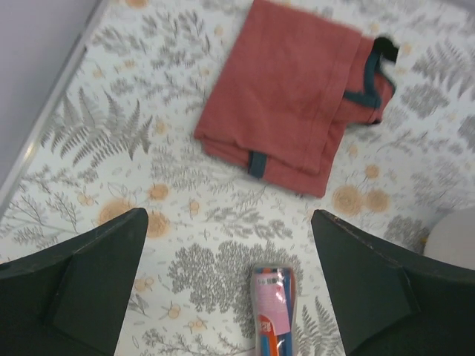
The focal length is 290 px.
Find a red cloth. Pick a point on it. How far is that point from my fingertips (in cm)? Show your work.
Where the fingertips would meet: pixel (229, 215), depth ≈ 14.9 cm
Red cloth: pixel (276, 104), depth ≈ 35.5 cm
Forward = object depth - fingertip depth = 35.5 - 14.9 = 20.6 cm
Right of the fingertips ≈ 5.6 cm
Down from the fingertips ≈ -11.1 cm
Distance = sqrt(forward^2 + right^2 + down^2) = sqrt(20.6^2 + 5.6^2 + (-11.1)^2) = 24.1 cm
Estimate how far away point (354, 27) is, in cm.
42.9
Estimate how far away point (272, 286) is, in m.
0.292
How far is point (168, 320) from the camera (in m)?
0.315
